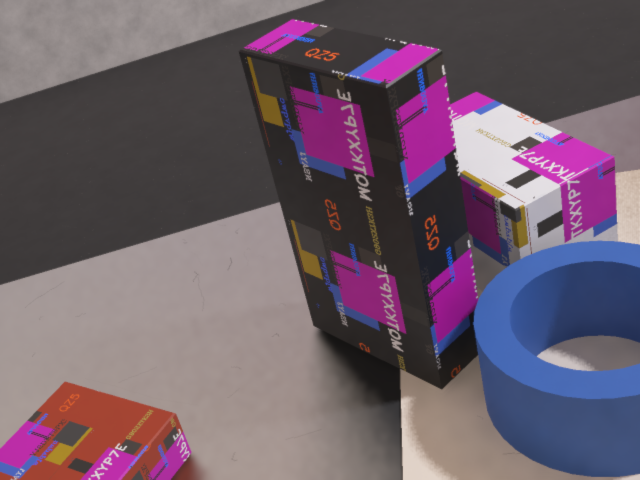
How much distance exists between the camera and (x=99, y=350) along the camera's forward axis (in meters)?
0.579

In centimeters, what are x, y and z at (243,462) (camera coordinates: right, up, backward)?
(-3.7, -10.9, -48.2)

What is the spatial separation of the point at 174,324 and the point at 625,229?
26.9cm

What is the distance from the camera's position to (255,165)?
7.692 ft

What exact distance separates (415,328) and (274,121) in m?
0.121

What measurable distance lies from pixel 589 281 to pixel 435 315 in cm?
8.0

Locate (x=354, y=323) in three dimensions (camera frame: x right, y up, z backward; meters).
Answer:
(0.018, -0.044, -0.519)

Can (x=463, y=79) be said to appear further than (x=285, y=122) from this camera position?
Yes

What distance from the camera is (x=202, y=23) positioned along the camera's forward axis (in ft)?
9.960

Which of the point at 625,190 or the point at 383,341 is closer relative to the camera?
the point at 383,341

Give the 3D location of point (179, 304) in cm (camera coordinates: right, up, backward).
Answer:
(-8.6, -3.9, -59.9)

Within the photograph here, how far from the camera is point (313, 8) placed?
3078 mm

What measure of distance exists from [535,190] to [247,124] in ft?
6.816

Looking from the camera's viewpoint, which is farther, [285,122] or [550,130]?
[550,130]

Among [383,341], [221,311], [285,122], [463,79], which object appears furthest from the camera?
[463,79]

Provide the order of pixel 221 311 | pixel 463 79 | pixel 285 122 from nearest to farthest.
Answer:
pixel 285 122 < pixel 221 311 < pixel 463 79

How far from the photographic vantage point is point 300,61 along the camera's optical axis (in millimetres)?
433

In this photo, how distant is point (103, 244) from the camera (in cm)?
219.5

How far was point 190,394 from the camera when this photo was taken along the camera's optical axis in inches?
20.90

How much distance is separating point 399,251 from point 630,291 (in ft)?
0.386

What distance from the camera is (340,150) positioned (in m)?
0.443

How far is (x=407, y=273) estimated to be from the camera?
1.502ft

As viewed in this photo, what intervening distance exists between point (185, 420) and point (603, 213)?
0.243 meters
